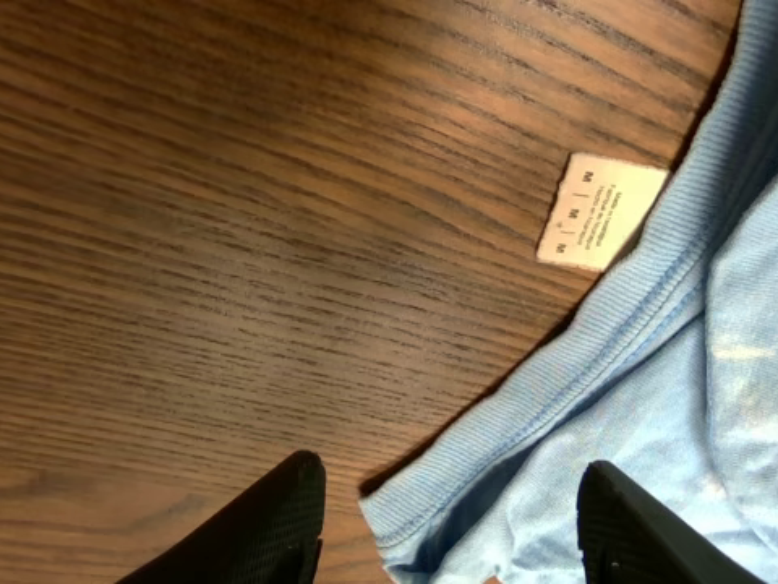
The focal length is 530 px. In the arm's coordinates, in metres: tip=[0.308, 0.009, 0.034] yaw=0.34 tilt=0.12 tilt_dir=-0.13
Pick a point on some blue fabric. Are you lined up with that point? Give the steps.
Blue fabric: at (754, 372)
Spot straight below the gripper: (434, 342)
Gap right in the image ≈ 0.090 m
Gap up in the image ≈ -0.014 m
Image right, in the arm's axes = (cos(yaw), sin(yaw)) = (cos(0.34), sin(0.34)) = (0.943, 0.333)
Image up, in the arm's axes = (-sin(yaw), cos(yaw)) = (-0.333, 0.943)
Move = gap right × image right + gap up × image up = 0.090 × (0.943, 0.333) + (-0.014) × (-0.333, 0.943) = (0.090, 0.017) m
Target = tip + move = (0.308, 0.009) + (0.090, 0.017) = (0.398, 0.026) m
Length of the move = √(0.090² + 0.017²) = 0.092 m
Lined up (within 0.02 m)? 0.092 ≥ 0.02, so no
